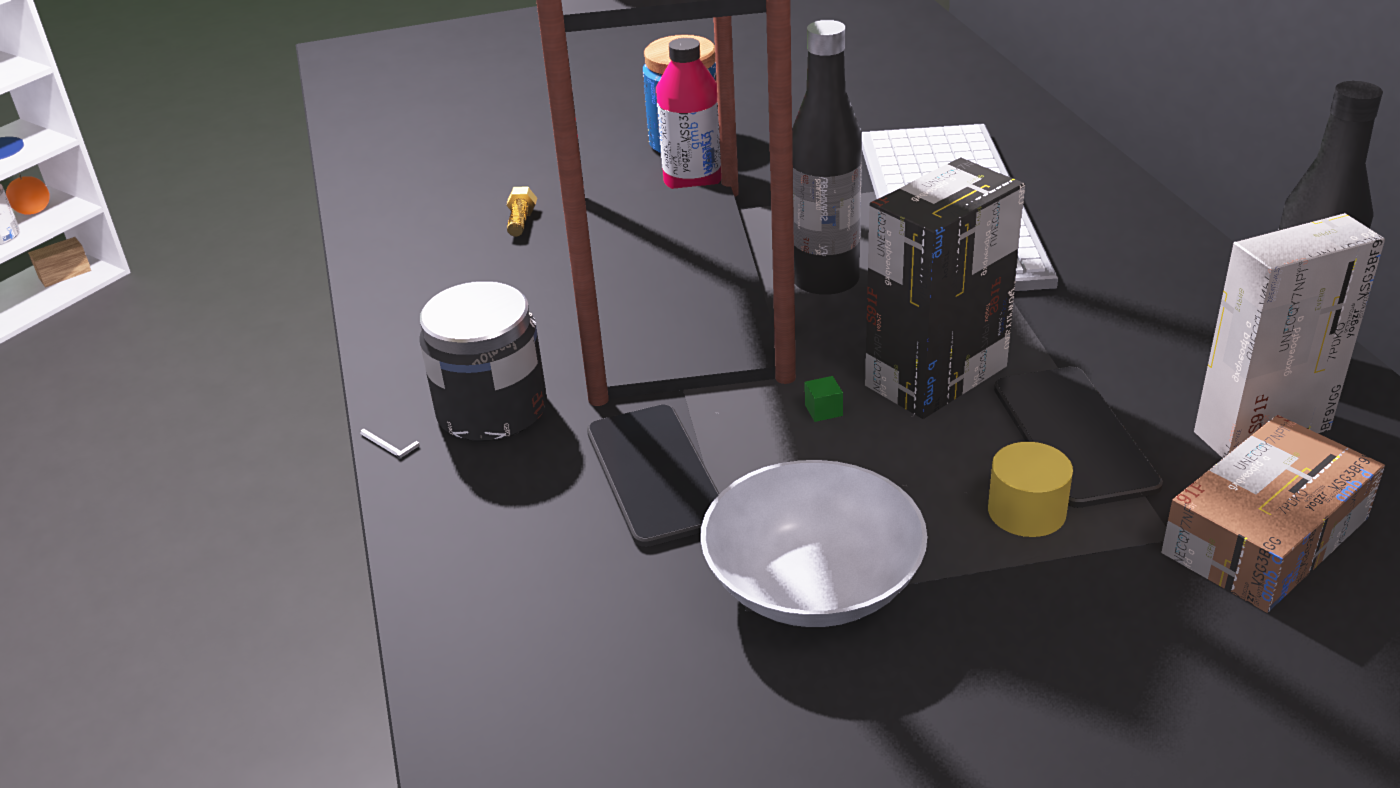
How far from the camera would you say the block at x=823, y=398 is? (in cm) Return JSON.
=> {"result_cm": 102.8}
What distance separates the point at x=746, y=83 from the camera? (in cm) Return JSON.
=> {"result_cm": 154.7}
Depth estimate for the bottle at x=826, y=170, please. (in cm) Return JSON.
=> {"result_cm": 111.0}
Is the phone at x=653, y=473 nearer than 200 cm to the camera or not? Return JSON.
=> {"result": true}
